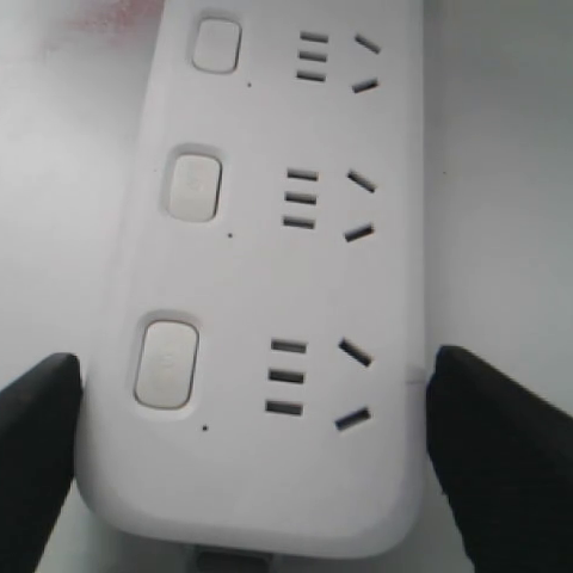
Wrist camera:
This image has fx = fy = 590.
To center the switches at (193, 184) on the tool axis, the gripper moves 0.5 inches left and 1.7 inches up.
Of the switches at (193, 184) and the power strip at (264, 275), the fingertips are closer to the power strip.
